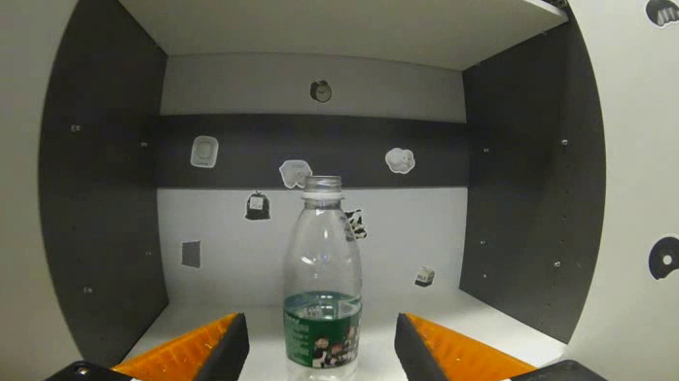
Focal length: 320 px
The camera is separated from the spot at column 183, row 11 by 10.2 inches.
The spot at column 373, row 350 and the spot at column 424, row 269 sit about 8.1 inches from each other.
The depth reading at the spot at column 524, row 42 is 12.6 inches.
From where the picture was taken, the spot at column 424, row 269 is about 19.2 inches away.
